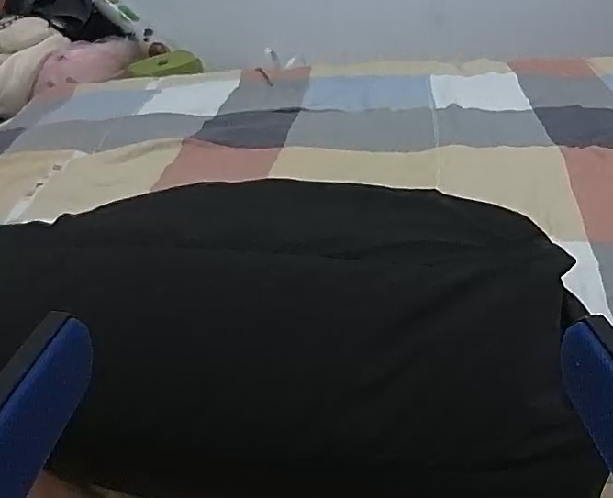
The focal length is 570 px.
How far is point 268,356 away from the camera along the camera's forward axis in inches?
12.94

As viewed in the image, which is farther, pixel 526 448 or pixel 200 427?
pixel 200 427

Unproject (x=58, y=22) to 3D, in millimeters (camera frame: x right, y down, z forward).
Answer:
(-983, -849, 1906)

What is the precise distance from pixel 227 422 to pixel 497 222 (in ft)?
1.081

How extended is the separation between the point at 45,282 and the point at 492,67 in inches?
39.58

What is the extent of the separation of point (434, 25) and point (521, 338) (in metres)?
1.879

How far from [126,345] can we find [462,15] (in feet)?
6.346

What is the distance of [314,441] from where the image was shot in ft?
1.020

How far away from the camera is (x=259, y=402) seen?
1.051 ft

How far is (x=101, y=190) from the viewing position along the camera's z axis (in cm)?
85.1

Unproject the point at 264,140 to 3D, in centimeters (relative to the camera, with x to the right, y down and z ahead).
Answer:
(-7.1, -18.2, 93.6)

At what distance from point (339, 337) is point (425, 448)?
0.083m

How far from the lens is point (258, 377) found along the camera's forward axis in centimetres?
32.4

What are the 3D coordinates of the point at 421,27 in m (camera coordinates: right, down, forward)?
(0.435, -0.824, 1.954)

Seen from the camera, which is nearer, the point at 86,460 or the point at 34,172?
the point at 86,460

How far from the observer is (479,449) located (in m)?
0.292

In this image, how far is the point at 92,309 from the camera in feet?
1.184

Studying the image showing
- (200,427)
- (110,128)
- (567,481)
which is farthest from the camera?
(110,128)

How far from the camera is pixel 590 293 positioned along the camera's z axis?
1.742 feet

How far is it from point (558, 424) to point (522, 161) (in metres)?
0.554

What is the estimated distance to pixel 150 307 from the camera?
35.4 cm

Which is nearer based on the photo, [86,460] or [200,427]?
[200,427]

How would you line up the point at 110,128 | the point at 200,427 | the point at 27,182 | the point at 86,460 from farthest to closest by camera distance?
the point at 110,128 > the point at 27,182 > the point at 86,460 > the point at 200,427
